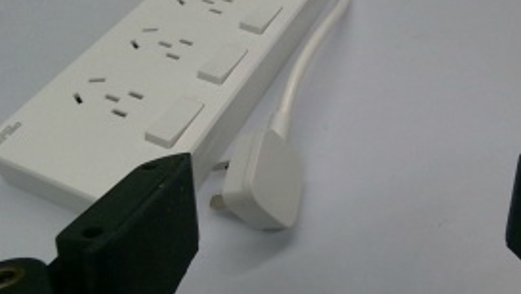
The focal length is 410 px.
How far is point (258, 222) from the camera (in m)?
0.175
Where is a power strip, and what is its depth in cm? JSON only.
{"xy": [155, 96], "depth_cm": 20.0}
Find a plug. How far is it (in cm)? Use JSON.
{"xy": [262, 188], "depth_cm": 16.6}
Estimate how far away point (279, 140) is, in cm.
18.1
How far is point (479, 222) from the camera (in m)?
0.197
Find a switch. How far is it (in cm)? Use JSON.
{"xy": [170, 125], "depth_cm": 18.7}
